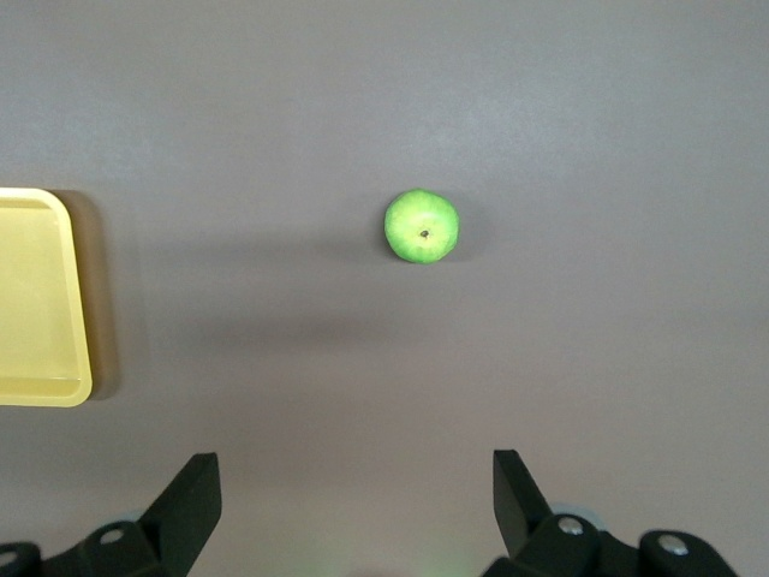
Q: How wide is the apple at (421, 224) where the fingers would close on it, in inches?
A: 3.0
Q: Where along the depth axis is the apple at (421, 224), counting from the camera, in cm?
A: 46.0
